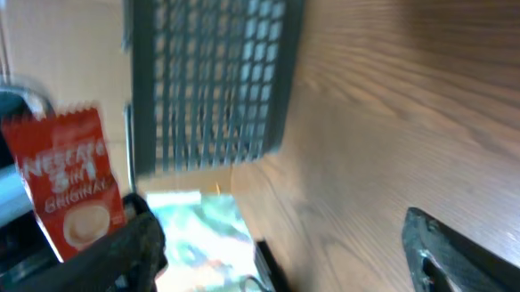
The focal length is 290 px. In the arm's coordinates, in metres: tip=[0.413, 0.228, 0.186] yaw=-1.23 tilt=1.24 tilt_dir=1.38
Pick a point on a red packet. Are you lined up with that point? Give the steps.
Red packet: at (57, 144)
Spot straight below the gripper: right of the image
Error right in the image ≈ -0.046 m
Error up in the image ≈ 0.030 m
Image right, in the arm's axes = (cos(yaw), sin(yaw)) = (cos(-1.23), sin(-1.23)) = (0.334, -0.942)
Image up, in the arm's axes = (-sin(yaw), cos(yaw)) = (0.942, 0.334)
Move = error right · image right + error up · image up = -0.046 · (0.334, -0.942) + 0.030 · (0.942, 0.334) = (0.013, 0.053) m
New position = tip + move = (0.413, 0.228) + (0.013, 0.053) = (0.426, 0.281) m
Distance to move = √(0.013² + 0.053²) = 0.055 m
Lined up (within 0.02 m)? 0.055 ≥ 0.02, so no
